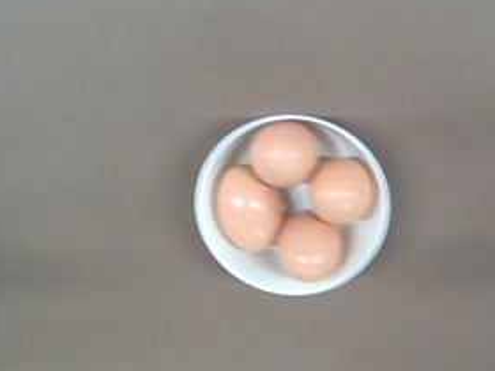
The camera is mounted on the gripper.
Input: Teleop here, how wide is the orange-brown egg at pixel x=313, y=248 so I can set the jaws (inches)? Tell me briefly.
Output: The orange-brown egg at pixel x=313, y=248: about 1.7 inches.
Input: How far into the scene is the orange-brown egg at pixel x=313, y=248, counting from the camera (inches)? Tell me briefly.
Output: 17.0 inches or so.
